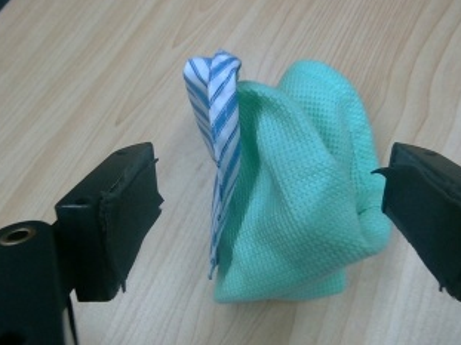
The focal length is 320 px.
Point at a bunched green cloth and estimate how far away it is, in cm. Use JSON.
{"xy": [304, 205], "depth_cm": 13.2}
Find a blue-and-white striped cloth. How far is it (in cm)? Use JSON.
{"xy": [220, 114], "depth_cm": 13.6}
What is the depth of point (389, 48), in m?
0.222
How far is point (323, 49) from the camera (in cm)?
23.0
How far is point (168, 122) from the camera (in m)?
0.231
